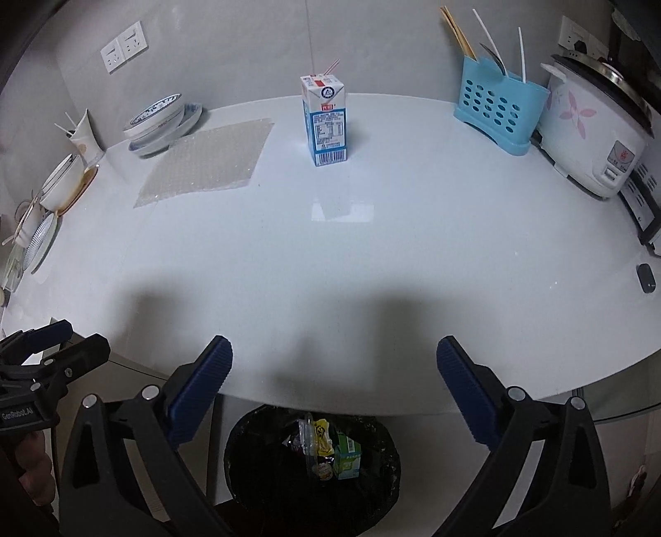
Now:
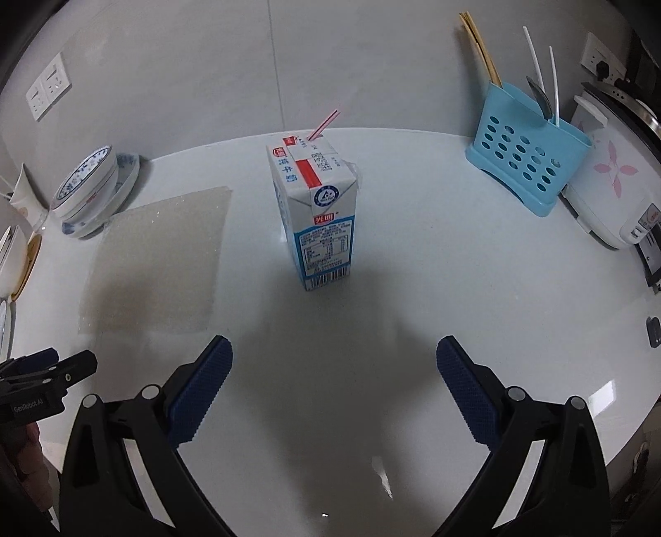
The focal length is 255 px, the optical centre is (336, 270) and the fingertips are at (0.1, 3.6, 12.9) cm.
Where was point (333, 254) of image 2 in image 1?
[333, 135]
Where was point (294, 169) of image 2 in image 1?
[313, 82]
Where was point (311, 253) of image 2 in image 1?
[319, 130]
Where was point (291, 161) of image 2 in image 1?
[312, 80]
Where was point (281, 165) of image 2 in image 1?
[306, 82]
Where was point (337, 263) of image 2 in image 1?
[337, 144]
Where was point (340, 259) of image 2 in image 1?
[338, 141]
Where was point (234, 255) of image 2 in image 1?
[269, 155]
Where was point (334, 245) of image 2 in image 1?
[334, 128]
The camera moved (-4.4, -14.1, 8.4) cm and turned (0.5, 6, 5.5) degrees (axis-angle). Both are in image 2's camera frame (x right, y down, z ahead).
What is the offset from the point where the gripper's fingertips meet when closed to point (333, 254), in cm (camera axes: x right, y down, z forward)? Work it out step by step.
In image 1: (333, 135)
Lens distortion: too large to triangulate
Estimated depth ~ 18.7 cm
Right of the camera = (x - centre x) * depth / focal length = (333 - 336) * 18.7 / 255 = -0.2 cm
Down from the camera = (y - centre y) * depth / focal length = (254 - 270) * 18.7 / 255 = -1.2 cm
From the fingertips = (right, down, depth) - fingertips = (-0.2, -1.2, 18.7) - (0.1, 3.6, 12.9) = (-0.3, -4.8, 5.8) cm
Would closing now pinch that exact spot? no
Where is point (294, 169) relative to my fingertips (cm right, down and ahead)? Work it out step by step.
In image 1: (313, 82)
Lens distortion: too large to triangulate
Estimated depth ~ 13.7 cm
Right of the camera ~ -2.4 cm
Down from the camera ~ -5.7 cm
From the fingertips = (right, down, depth) - fingertips = (-2.4, -5.7, 13.7) - (0.1, 3.6, 12.9) = (-2.5, -9.3, 0.8) cm
Would closing now pinch that exact spot? no
